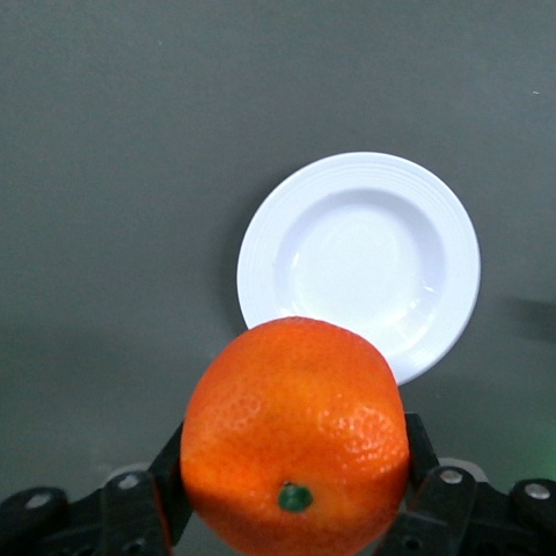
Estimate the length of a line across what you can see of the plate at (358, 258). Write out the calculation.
Physical span ≈ 21.6 cm
Edge pixels: (253, 215), (476, 299)
Span in pixels = √((476 - 253)² + (299 - 215)²) = 238 px
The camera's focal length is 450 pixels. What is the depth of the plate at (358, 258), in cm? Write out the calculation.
Depth = focal length × physical span / span in pixels = 450 × 21.6 / 238 = 40.8 cm
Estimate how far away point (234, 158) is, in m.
0.389
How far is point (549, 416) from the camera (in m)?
0.502
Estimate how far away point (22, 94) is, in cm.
35.2
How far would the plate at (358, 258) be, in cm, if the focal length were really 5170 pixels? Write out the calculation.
Depth = focal length × physical span / span in pixels = 5170 × 21.6 / 238 = 469.2 cm
